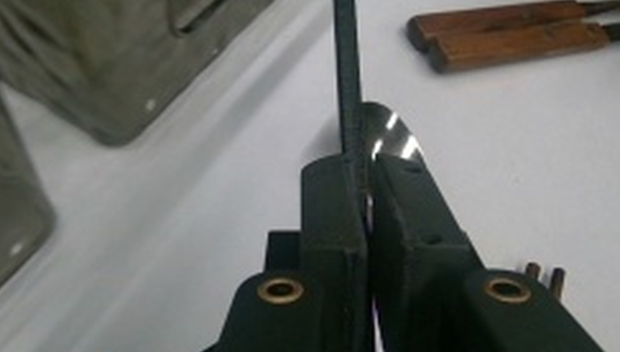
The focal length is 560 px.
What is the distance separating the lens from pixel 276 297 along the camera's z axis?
0.07 metres

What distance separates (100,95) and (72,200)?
1.57 inches

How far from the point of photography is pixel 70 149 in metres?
0.20

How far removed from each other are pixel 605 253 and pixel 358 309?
6.99 inches

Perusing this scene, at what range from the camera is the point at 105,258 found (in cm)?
18.5

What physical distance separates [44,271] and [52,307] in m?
0.01

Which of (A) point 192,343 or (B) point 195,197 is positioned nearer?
(A) point 192,343

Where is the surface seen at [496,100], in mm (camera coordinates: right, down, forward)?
(84, -34, 251)

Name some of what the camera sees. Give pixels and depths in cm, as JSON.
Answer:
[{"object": "thin black chopstick", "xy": [340, 1], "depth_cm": 12.7}]

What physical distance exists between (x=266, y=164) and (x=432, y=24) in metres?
0.11

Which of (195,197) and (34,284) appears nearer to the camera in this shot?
(34,284)

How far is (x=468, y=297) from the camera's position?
0.07 m

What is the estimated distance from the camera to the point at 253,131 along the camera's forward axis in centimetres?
22.1

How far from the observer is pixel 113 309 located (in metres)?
0.18

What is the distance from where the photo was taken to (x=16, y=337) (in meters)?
0.17

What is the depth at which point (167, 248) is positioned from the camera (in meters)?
0.19

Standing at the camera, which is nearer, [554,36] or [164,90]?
[164,90]

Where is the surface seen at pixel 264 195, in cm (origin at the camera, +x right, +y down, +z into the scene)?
(-1.7, 0.7, 20.7)
